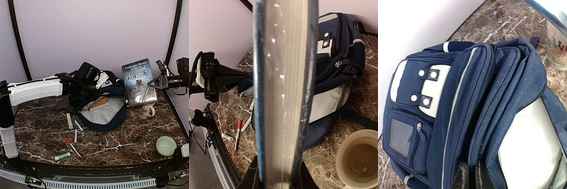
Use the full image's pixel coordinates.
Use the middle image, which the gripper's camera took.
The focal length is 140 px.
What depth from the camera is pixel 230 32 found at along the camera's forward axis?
792 millimetres

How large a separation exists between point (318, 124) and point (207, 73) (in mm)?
266

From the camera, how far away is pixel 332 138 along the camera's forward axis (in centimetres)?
33.2

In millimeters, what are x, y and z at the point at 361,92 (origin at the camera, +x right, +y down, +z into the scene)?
(221, -5, 340)

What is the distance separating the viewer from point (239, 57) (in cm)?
90.3

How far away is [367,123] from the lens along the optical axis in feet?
0.967

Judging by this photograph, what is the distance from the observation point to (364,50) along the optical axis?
30.0 cm

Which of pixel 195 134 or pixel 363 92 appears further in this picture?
pixel 195 134

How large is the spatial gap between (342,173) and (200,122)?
28.42 inches

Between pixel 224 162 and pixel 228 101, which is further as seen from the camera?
pixel 228 101

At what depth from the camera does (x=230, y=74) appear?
279mm

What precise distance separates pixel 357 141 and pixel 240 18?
36.94 inches

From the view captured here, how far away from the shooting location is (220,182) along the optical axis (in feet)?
1.518

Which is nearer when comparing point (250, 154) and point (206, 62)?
point (206, 62)

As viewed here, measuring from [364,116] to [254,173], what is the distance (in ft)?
1.086

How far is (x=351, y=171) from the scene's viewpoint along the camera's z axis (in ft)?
0.795

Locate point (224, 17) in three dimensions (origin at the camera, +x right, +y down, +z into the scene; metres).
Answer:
(-0.379, -0.502, 0.720)

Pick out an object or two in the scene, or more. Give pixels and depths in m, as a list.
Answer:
- bag (339,50): 0.327 m
